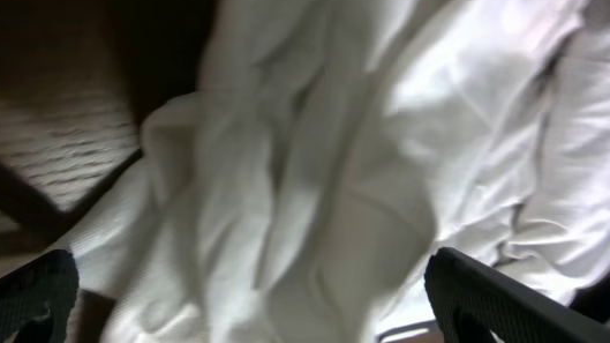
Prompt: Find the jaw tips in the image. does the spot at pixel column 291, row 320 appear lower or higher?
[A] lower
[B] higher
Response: [A]

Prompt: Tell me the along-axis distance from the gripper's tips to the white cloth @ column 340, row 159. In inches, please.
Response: 0.5 inches

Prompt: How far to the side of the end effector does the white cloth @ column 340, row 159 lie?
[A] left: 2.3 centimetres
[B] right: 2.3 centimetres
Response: [B]

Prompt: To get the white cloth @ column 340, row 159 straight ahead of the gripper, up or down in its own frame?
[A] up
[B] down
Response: [A]

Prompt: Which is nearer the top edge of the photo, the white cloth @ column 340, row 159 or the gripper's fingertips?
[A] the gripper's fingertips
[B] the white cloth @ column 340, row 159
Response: [B]

